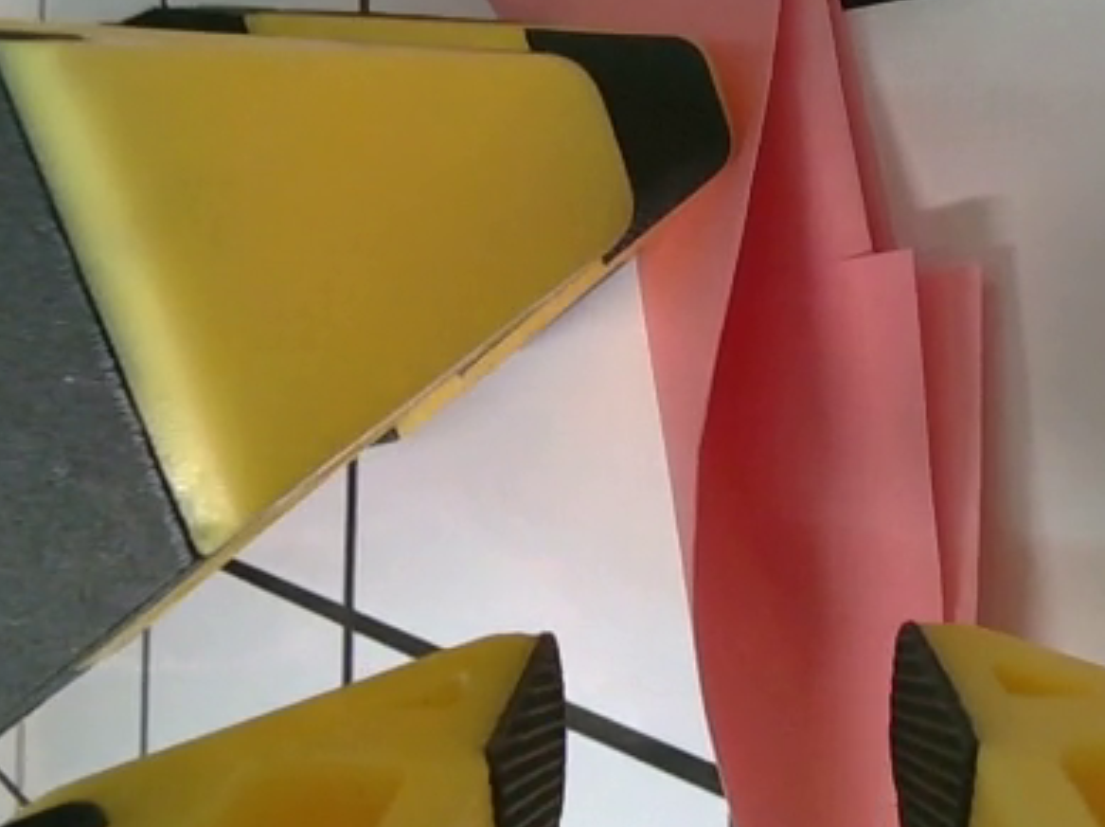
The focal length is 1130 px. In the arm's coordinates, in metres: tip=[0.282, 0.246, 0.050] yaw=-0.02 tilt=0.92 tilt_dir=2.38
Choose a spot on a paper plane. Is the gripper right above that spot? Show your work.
Paper plane: at (805, 433)
Going straight down, the gripper lands at: (976, 616)
Offset right in the picture ≈ -0.022 m
Offset up in the picture ≈ 0.020 m
Picture right, in the arm's axes = (cos(yaw), sin(yaw)) = (cos(-0.02), sin(-0.02)) = (1.000, -0.020)
Picture up, in the arm's axes = (-sin(yaw), cos(yaw)) = (0.020, 1.000)
Move = offset right * picture right + offset up * picture up = -0.022 * (1.000, -0.020) + 0.020 * (0.020, 1.000) = (-0.022, 0.020) m
Target = tip + move = (0.282, 0.246) + (-0.022, 0.020) = (0.260, 0.266) m
Length of the move = sqrt((-0.022)^2 + 0.020^2) = 0.030 m
Lined up (within 0.02 m)? 0.030 >= 0.02, so no
